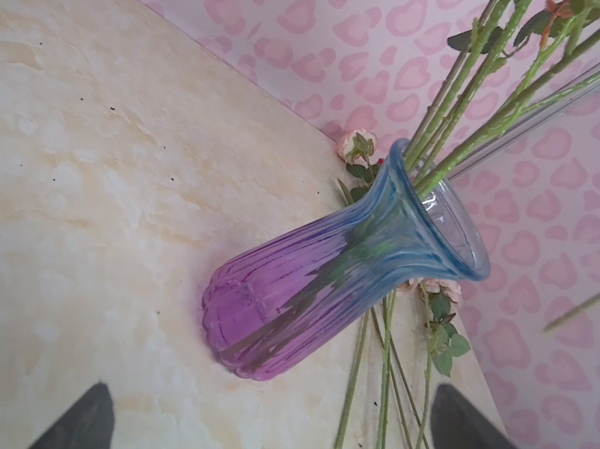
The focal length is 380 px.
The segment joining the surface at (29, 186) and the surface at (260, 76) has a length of 48.3 centimetres.
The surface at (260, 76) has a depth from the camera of 68.5 centimetres.
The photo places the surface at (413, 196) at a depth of 22.9 centimetres.
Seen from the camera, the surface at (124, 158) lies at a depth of 36.2 centimetres.
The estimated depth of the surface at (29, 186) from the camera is 28.1 centimetres.
